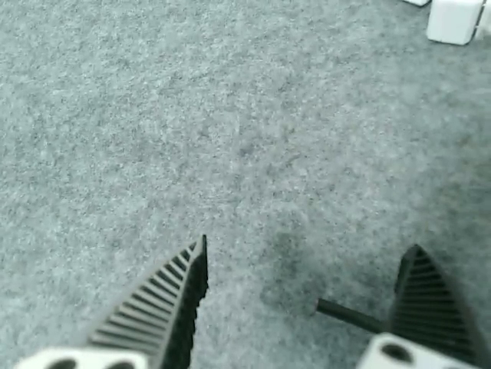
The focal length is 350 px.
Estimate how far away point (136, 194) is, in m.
0.164
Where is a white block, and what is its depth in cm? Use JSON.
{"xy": [453, 15], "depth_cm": 14.3}
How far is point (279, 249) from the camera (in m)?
0.145
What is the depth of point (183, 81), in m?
0.175
